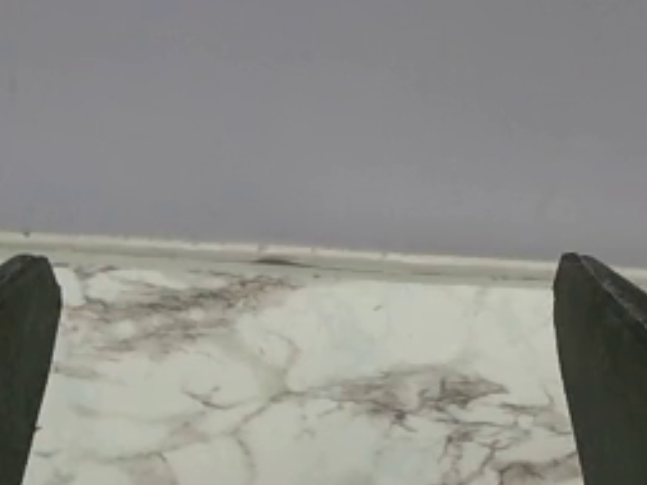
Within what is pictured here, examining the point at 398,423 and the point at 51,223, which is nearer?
the point at 398,423

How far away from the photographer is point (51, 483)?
0.52 metres

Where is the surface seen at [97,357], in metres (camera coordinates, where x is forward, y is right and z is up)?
(0.564, -0.126, -0.063)

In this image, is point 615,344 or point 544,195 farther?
point 544,195

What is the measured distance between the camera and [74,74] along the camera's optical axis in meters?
0.50

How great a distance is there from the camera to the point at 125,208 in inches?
23.25

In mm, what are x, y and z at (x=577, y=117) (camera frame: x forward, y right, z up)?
(520, 135, 67)

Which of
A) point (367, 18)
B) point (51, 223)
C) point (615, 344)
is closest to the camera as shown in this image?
point (615, 344)

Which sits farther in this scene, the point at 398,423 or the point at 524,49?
the point at 398,423

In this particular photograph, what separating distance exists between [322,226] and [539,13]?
0.657ft

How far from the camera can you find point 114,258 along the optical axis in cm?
60.4

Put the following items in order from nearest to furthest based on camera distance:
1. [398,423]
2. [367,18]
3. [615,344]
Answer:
[615,344] → [367,18] → [398,423]

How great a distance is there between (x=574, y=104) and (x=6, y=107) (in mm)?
300

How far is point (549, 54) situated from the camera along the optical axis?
0.48 m

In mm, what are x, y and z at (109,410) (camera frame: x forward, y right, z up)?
(547, -115, -90)

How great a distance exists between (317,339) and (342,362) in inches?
0.81

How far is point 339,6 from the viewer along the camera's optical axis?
1.514ft

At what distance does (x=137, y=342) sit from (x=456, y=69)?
0.780 feet

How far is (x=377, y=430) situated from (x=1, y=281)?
44.3 centimetres

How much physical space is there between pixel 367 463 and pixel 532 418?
10.0 cm

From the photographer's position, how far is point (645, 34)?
47.1 centimetres

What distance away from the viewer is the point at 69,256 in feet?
1.96

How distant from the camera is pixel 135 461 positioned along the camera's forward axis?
1.746 ft
